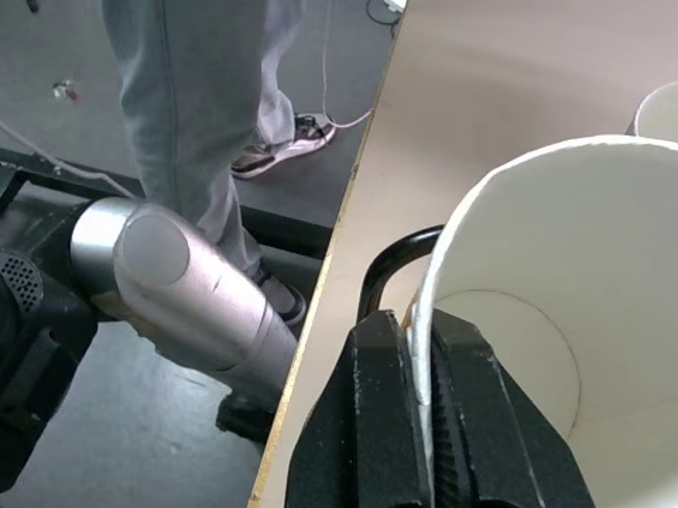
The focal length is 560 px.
Question: Figure out the depth difference between the spot at <431, 179> and the closer spot at <475, 460>
A: 2.2 inches
B: 6.0 inches
C: 9.9 inches
D: 3.6 inches
Answer: C

Question: How far apart, point to point, are the spot at <430, 76> and the spot at <475, 460>?
A: 6.8 inches
B: 24.0 inches
C: 45.3 inches
D: 12.8 inches
Answer: D

Question: Please report the distance between the lens and the spot at <41, 322>.
A: 32.9 inches
B: 20.2 inches
C: 12.4 inches
D: 7.6 inches
Answer: C

Question: From where this photo was taken, how far away is the spot at <130, 455>?
A: 13.1 inches
B: 66.9 inches
C: 38.9 inches
D: 22.6 inches
Answer: C

Question: Of the two, the spot at <478, 376> and the spot at <430, 76>, which one is farther back?
A: the spot at <478, 376>
B: the spot at <430, 76>
Answer: B

Question: How far from the camera would you say the spot at <228, 120> is?
A: 32.0 inches
B: 47.9 inches
Answer: A

